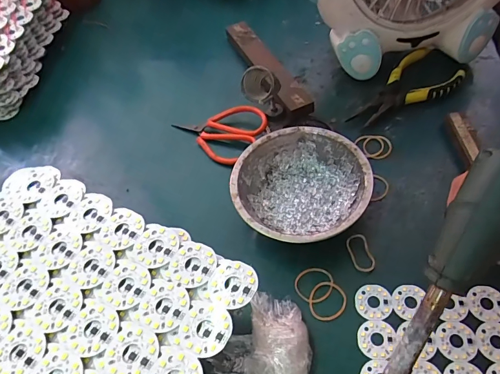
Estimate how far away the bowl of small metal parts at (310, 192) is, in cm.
34.6
